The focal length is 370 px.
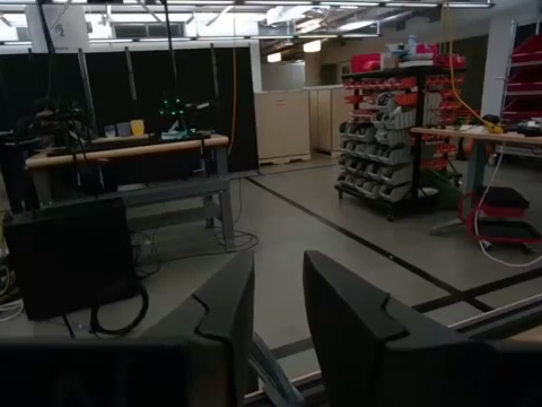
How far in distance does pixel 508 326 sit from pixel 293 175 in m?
4.836

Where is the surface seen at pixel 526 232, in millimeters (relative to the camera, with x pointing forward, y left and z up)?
(2698, -1831, -207)

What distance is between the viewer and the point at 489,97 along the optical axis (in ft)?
17.806

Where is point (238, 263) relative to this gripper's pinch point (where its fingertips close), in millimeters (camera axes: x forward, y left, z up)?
(-17, 13, 5)

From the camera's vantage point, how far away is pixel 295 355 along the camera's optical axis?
171.6 centimetres

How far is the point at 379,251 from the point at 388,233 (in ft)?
1.278

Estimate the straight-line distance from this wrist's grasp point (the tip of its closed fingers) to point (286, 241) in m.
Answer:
2.954

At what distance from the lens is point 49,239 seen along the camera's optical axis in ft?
6.366

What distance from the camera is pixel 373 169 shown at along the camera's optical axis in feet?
12.579

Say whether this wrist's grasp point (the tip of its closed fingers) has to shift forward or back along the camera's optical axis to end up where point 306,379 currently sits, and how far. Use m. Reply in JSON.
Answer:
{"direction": "forward", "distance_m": 0.197}

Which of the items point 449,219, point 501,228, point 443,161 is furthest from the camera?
point 443,161

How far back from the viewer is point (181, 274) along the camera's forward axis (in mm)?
2478

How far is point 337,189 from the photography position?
4.293 metres

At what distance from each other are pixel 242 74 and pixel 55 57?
7.303 ft

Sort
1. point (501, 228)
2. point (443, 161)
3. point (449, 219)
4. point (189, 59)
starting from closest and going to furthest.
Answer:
point (501, 228) < point (449, 219) < point (443, 161) < point (189, 59)

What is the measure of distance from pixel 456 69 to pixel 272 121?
2.486 m

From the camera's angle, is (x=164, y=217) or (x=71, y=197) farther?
(x=164, y=217)

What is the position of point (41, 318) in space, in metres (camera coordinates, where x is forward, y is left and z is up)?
(2.006, 1.318, -0.657)

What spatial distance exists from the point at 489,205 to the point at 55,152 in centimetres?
314.0

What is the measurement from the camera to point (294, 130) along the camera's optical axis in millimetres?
5690

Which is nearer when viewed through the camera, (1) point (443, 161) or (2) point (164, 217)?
(2) point (164, 217)

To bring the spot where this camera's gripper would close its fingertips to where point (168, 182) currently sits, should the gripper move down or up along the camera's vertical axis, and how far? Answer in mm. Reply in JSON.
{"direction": "up", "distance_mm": 179}

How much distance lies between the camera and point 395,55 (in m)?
3.483

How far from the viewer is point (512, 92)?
5.159 m

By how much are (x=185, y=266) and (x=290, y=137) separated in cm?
354.6

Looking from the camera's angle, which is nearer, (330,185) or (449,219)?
(449,219)

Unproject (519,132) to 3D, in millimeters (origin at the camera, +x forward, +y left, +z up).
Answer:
(2462, -1624, 461)
